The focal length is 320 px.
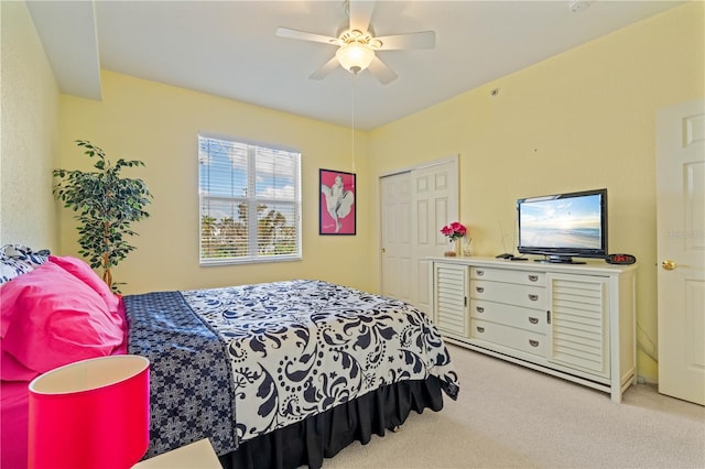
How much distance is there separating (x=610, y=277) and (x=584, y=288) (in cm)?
19

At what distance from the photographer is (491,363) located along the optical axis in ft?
9.26

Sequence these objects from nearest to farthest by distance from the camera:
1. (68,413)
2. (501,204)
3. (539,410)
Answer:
(68,413) → (539,410) → (501,204)

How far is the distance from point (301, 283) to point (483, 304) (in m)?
1.75

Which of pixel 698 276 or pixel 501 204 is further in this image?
pixel 501 204

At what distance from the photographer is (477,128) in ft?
11.7

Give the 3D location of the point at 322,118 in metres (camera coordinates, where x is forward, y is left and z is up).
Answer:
(4.44, 0.42, 1.63)

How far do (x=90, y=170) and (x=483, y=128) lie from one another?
13.3 feet

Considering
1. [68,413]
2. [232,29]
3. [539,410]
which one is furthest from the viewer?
[232,29]

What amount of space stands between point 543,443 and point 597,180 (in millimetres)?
2121

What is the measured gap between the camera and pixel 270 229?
13.7ft

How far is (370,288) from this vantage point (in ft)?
16.5

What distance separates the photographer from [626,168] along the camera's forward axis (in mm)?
2529

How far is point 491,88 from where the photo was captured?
3398mm

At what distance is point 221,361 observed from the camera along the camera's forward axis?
1365 mm

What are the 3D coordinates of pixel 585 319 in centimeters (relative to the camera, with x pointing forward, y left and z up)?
(233, -171, -63)

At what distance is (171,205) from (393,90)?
110 inches

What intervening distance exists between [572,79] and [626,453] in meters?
2.82

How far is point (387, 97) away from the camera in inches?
149

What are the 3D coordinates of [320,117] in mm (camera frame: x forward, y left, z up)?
(4398, 451, 1628)

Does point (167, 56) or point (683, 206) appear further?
point (167, 56)

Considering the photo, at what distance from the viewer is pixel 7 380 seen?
38.6 inches

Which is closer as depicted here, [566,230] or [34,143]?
[34,143]
